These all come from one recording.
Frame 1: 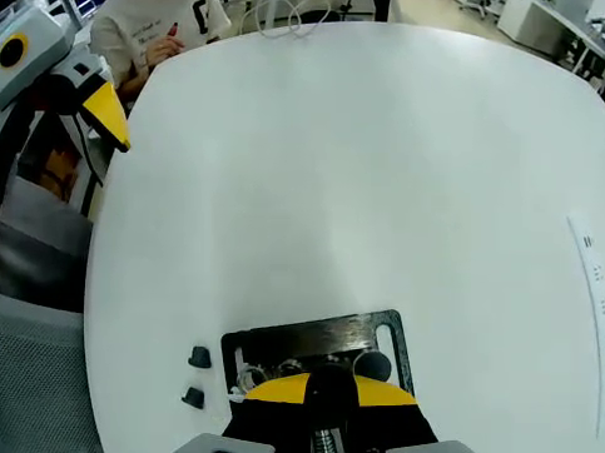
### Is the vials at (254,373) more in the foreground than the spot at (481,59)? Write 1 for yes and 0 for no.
1

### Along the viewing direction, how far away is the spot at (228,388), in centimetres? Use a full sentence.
The image puts the spot at (228,388) at a depth of 17.1 cm.

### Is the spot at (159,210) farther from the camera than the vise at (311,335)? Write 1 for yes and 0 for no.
1

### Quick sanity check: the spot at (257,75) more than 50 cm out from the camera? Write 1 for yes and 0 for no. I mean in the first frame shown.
0

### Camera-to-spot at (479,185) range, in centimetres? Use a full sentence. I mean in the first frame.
The spot at (479,185) sits 22.8 cm from the camera.

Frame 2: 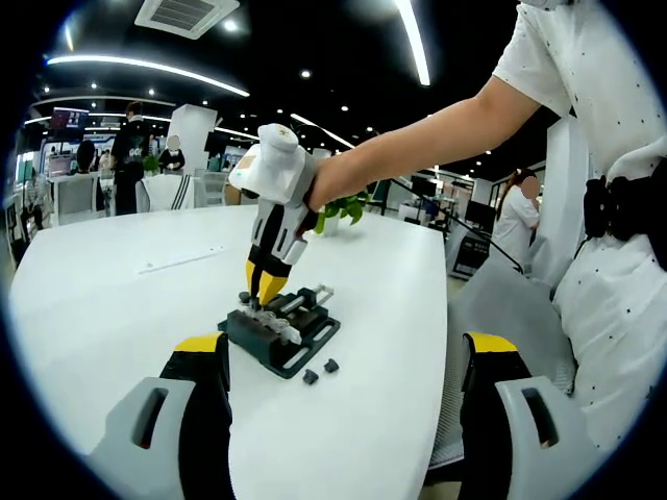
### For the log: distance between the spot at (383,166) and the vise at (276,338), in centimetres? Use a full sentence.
Taking depth into account, the spot at (383,166) and the vise at (276,338) are 23.8 cm apart.

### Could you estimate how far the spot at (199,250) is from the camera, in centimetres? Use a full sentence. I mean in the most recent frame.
The distance from the camera to the spot at (199,250) is 51.9 cm.

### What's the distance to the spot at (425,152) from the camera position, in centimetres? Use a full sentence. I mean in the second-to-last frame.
The spot at (425,152) lies at roughly 24.9 cm from the camera.

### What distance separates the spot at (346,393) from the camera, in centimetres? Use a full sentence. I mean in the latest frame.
The estimated depth of the spot at (346,393) from the camera is 21.8 cm.

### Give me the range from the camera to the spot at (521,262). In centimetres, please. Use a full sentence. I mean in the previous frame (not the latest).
The range from the camera to the spot at (521,262) is 19.0 cm.

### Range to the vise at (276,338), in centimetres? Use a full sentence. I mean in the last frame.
The distance from the camera to the vise at (276,338) is 23.4 cm.

